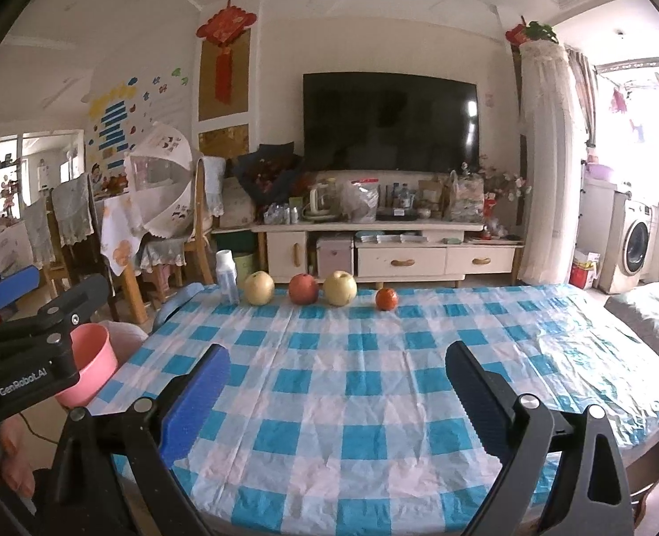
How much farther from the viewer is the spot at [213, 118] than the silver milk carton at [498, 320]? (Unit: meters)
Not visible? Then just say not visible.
not visible
